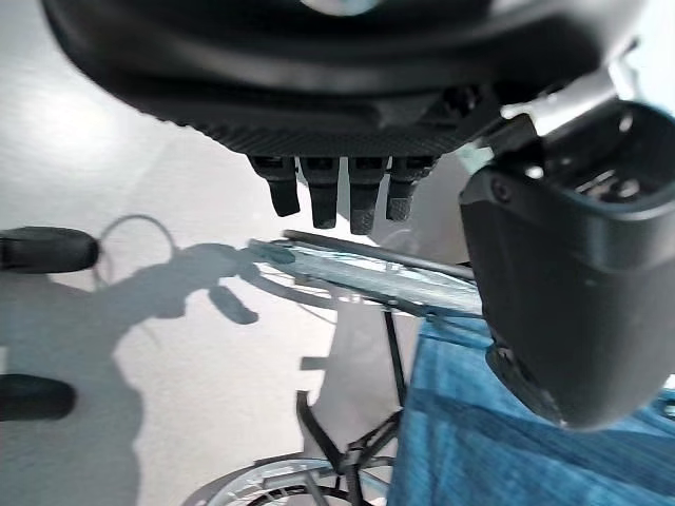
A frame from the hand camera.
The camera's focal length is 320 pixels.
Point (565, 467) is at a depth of 32.4 cm.
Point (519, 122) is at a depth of 5.4 cm.
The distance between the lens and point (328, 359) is 83.8 cm.
